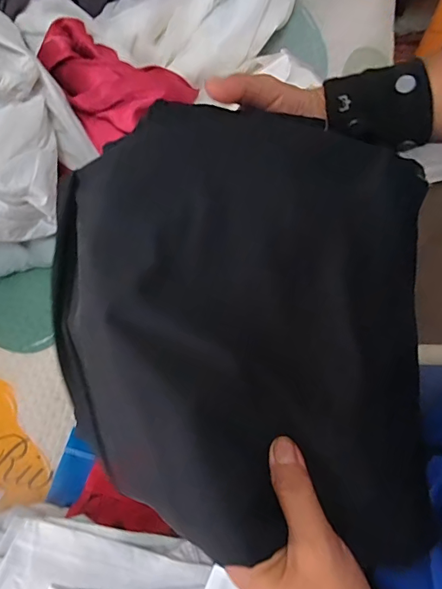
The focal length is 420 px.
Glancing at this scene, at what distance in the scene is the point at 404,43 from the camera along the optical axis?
1.15 m

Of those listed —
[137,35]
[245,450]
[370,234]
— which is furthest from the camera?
[137,35]

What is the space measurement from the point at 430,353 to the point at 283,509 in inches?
16.51

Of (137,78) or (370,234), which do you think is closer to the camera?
(370,234)

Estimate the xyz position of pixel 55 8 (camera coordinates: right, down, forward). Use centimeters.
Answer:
(-19.2, -32.4, 47.0)

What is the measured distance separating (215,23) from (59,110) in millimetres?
224

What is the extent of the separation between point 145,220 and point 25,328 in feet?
1.00

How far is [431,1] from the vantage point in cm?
104.3

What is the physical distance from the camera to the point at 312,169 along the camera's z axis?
0.27 metres

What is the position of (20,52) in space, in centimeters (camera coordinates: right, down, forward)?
(-20.7, -24.5, 41.4)

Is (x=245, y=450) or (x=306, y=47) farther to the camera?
(x=306, y=47)

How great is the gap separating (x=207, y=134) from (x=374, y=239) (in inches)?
4.56

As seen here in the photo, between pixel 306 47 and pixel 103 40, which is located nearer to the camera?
pixel 103 40

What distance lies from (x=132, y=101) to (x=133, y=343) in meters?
0.32

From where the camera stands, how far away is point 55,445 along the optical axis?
426 millimetres

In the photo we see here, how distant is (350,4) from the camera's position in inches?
23.10

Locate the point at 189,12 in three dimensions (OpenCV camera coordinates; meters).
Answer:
(-0.044, -0.335, 0.515)

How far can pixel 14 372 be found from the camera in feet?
1.49

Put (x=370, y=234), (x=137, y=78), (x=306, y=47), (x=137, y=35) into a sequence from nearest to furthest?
(x=370, y=234) → (x=137, y=78) → (x=137, y=35) → (x=306, y=47)

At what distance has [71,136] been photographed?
0.45m

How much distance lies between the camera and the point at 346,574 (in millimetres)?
187

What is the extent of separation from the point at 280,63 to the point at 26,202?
310mm

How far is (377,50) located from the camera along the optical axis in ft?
1.89
